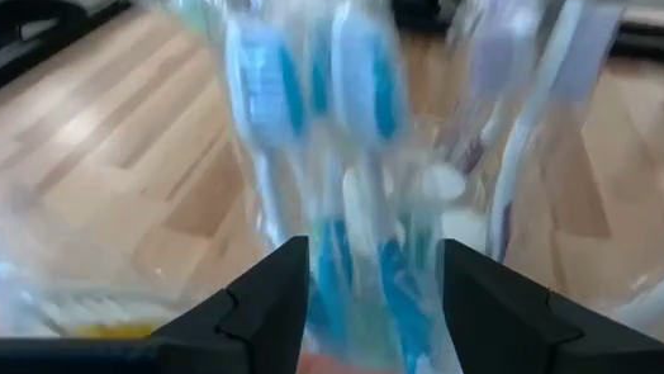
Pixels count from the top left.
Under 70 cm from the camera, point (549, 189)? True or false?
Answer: true
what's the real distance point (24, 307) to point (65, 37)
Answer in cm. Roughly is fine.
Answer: 34 cm
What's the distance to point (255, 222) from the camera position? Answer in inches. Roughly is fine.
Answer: 11 in
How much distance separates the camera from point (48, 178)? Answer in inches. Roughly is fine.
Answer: 12 in
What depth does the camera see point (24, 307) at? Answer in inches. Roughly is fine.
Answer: 9 in
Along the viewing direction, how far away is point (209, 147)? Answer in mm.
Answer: 340 mm
